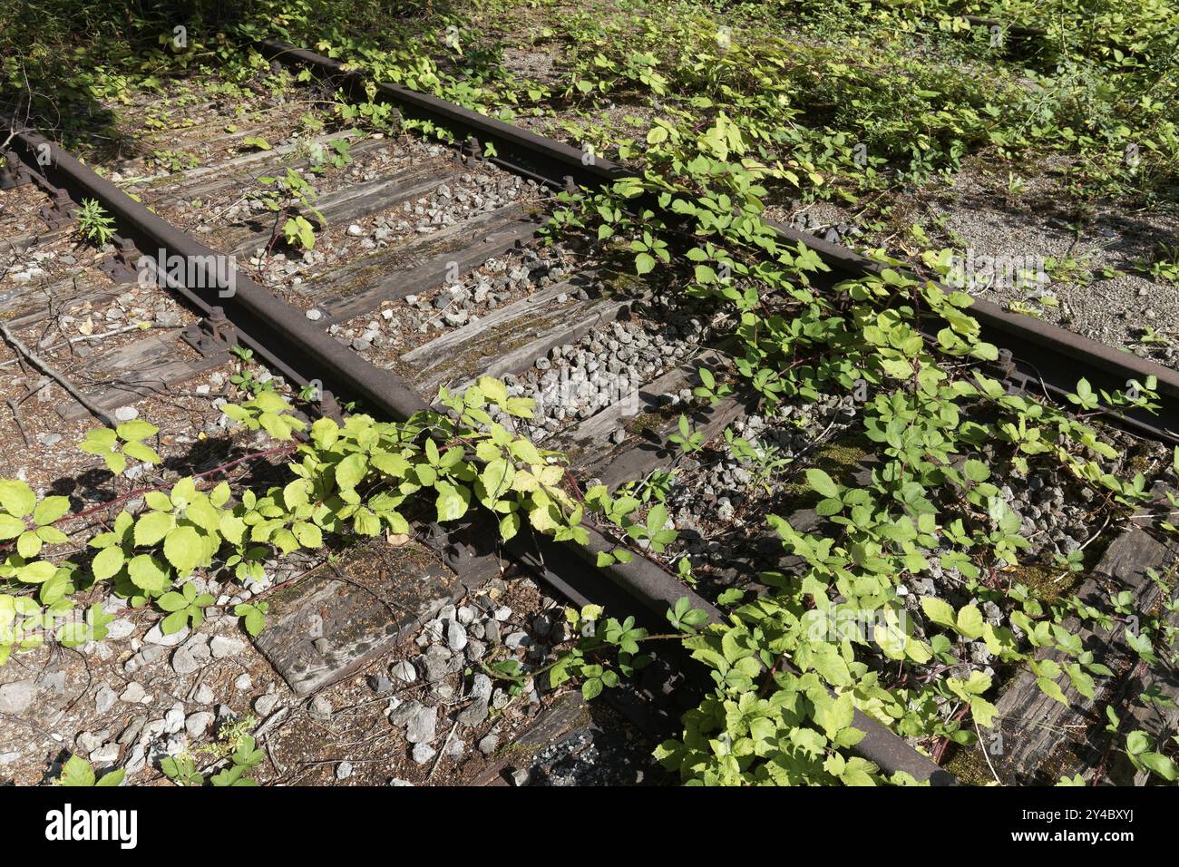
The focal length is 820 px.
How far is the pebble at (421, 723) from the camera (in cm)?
272.1
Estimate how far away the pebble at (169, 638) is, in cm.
293.4
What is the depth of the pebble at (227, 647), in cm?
292.8
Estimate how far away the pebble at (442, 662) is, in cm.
291.6
